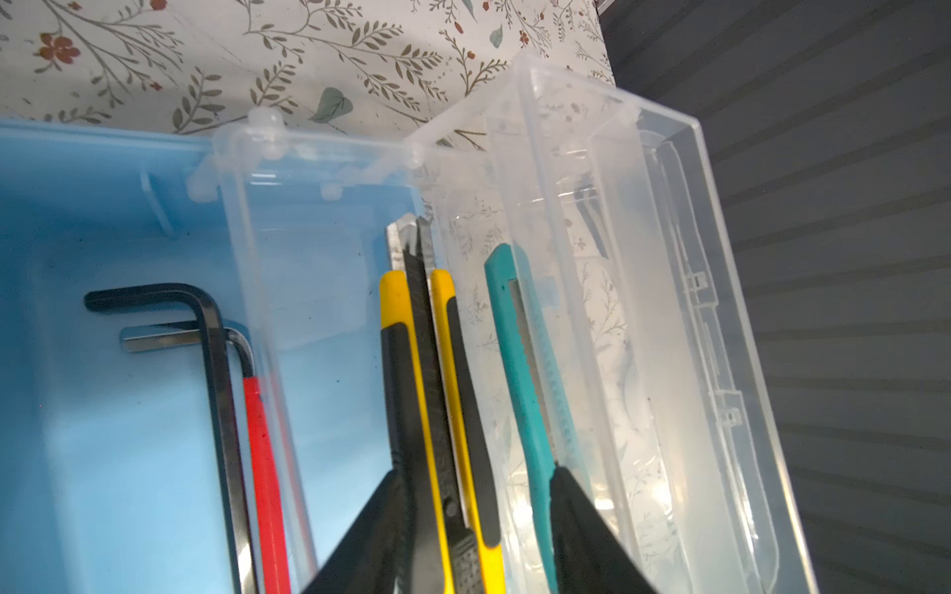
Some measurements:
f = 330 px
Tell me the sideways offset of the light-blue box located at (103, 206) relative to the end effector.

left 0.143 m

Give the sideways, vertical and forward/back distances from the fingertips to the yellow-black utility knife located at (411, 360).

left 0.021 m, up 0.017 m, forward 0.033 m

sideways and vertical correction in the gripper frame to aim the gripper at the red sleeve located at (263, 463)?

left 0.103 m, down 0.053 m

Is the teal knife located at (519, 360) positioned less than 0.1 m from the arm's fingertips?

yes

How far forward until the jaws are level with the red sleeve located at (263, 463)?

about 0.052 m

